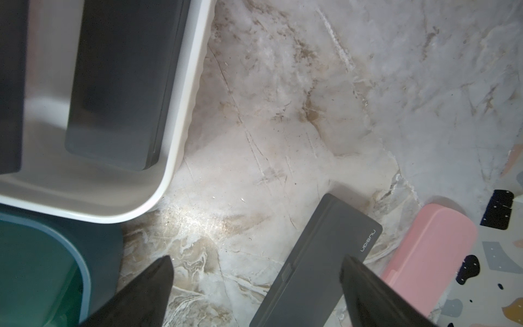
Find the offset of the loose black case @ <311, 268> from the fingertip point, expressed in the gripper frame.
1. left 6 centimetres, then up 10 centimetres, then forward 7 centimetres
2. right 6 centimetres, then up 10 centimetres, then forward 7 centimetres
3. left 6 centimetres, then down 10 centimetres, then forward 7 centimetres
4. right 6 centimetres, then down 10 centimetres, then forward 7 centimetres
4.
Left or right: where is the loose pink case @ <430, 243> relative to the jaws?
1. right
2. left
1.
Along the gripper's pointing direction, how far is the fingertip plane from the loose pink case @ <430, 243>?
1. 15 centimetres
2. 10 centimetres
2.
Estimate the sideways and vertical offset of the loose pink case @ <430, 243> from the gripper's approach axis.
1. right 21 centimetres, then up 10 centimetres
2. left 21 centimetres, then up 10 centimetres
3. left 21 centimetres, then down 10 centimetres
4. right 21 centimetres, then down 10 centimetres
4.
